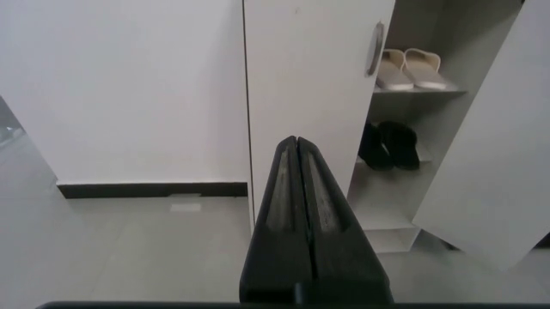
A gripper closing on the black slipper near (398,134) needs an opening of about 8.3 centimetres.
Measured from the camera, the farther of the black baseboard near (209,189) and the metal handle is the black baseboard.
